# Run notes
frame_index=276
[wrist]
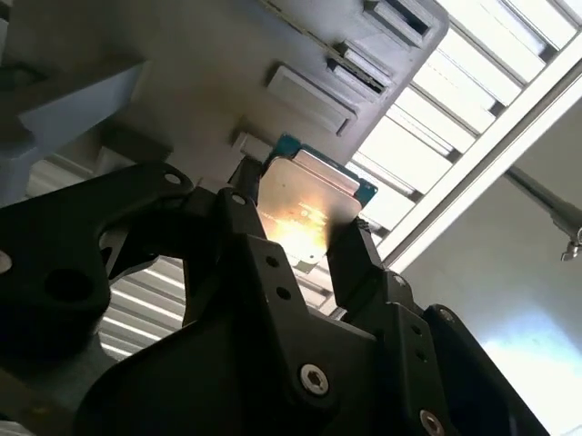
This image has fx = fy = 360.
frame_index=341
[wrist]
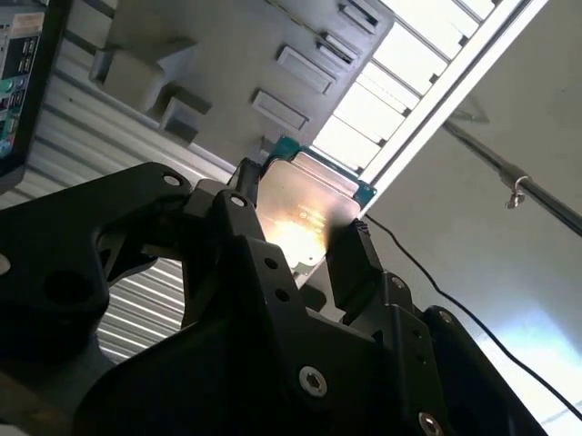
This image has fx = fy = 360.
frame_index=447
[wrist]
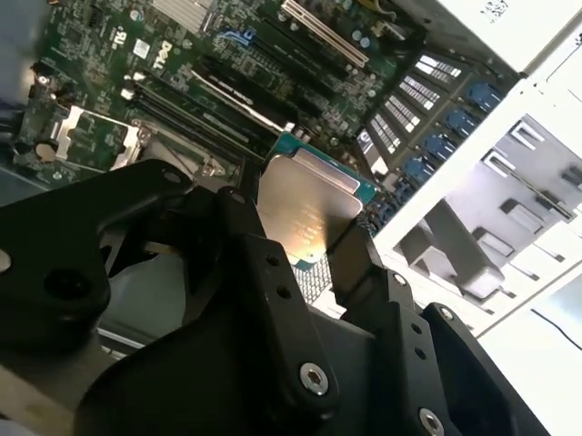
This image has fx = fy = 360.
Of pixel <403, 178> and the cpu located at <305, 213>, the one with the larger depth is pixel <403, 178>.
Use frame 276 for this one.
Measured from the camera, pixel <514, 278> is 5 ft away.
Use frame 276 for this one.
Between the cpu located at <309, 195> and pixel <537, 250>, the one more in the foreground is the cpu located at <309, 195>.
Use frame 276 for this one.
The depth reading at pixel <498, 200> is 4 ft.
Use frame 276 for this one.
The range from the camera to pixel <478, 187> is 1 ft.
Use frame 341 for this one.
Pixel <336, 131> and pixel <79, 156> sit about 1 ft from each other.
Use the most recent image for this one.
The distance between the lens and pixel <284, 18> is 1 ft.
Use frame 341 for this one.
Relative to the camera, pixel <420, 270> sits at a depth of 5 ft.
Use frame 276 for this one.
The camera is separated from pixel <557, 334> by 5 ft.
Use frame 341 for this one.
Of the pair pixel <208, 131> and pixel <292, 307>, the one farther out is pixel <208, 131>.
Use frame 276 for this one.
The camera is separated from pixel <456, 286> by 5 ft.
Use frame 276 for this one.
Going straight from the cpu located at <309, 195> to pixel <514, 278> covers 5 ft.
